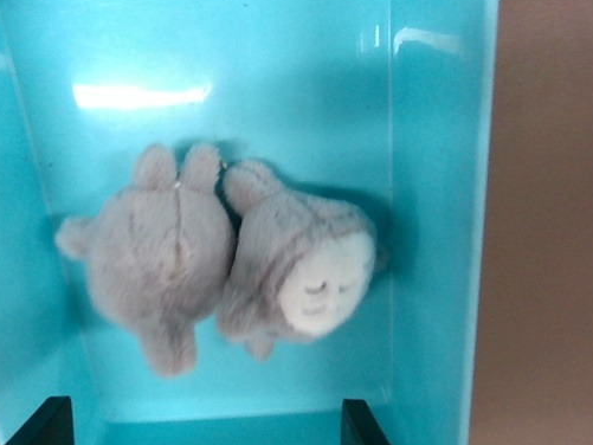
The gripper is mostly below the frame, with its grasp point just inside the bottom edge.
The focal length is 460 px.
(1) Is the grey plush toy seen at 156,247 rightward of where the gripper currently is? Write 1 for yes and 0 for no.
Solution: 0
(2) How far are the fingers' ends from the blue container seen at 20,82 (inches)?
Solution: Around 9.0 in.
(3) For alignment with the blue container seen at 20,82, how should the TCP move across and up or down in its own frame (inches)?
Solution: Left by 4.6 in; up by 6.0 in.
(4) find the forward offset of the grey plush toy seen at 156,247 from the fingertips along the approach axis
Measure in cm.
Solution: Around 7.1 cm.
